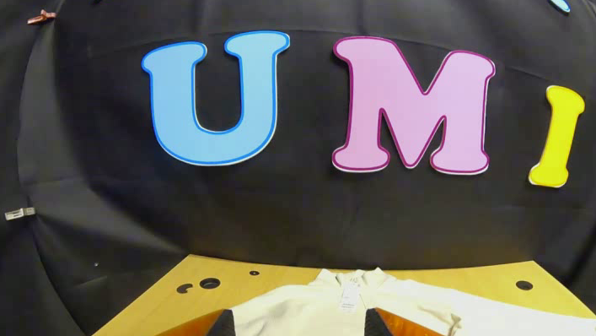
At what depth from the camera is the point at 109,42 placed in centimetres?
50.7

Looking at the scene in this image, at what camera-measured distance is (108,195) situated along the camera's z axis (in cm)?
62.9

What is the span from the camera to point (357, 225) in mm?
601

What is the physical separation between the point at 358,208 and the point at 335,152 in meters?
0.16

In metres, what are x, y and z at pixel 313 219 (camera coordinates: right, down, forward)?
(0.035, 0.133, 0.609)

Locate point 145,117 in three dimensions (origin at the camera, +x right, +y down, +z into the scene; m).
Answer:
(-0.360, -0.144, 0.558)

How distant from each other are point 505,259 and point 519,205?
20.2 cm

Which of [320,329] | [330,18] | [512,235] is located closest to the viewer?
[320,329]

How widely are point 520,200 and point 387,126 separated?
1.402 feet

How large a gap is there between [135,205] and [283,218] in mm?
416

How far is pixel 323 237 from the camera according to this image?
2.055 ft

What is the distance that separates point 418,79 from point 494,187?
1.101 feet

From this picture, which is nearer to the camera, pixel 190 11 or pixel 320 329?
pixel 320 329

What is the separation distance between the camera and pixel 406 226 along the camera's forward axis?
583mm

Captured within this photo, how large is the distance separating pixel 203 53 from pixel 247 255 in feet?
1.88

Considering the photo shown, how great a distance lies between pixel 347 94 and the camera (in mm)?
503

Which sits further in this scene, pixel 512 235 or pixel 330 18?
pixel 512 235

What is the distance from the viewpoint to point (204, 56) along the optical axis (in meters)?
0.51

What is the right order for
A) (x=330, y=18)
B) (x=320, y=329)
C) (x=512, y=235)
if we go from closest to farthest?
(x=320, y=329) < (x=330, y=18) < (x=512, y=235)

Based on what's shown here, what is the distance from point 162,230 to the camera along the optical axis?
669mm

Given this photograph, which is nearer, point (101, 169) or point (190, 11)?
point (190, 11)

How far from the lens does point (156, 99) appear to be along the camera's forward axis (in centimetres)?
53.9

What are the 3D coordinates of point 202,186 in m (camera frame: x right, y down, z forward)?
(-0.225, 0.047, 0.608)
